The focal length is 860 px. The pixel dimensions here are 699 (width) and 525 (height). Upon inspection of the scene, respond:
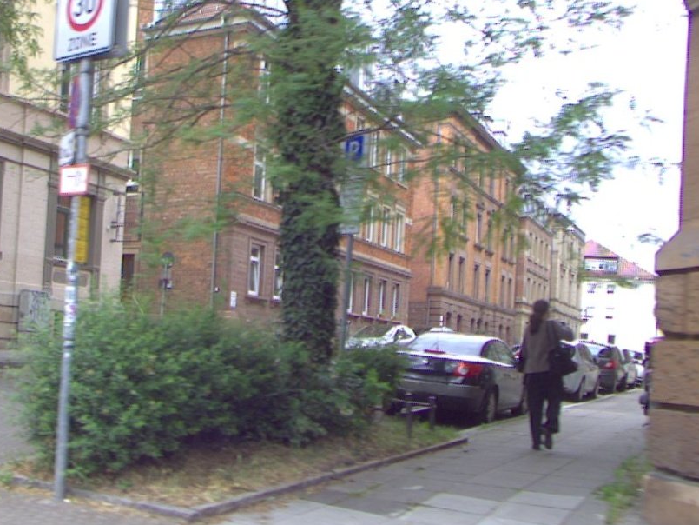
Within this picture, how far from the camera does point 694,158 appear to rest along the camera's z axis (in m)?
6.28

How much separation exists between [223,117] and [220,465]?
8.55ft

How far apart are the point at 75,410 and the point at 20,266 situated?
1582cm

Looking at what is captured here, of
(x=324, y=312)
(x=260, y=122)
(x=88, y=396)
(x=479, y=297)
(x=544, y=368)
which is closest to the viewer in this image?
(x=88, y=396)

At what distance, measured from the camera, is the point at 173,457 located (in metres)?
6.43

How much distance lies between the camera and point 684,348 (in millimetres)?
6022

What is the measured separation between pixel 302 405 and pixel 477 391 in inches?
226

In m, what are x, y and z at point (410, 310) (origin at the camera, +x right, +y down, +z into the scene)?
(3.36, 2.78, 51.03)

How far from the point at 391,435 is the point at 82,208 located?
14.9ft

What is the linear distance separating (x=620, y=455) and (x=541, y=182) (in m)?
3.55

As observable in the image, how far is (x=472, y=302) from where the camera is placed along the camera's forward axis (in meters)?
56.1

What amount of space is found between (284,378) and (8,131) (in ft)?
46.6

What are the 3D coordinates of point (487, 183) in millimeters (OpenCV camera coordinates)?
(927, -513, 6223)

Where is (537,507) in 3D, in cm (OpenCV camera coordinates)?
(136, 175, 648)

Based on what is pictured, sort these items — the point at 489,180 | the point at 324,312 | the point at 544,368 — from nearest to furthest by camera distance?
the point at 489,180, the point at 324,312, the point at 544,368

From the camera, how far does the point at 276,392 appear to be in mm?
7624

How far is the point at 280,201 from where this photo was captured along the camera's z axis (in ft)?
29.7

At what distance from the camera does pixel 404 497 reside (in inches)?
259

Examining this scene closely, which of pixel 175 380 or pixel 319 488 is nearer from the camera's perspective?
pixel 175 380

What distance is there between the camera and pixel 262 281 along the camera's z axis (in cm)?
3145

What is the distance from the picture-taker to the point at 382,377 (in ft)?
32.5

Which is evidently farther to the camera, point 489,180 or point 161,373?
point 489,180

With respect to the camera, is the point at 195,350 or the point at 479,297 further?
the point at 479,297
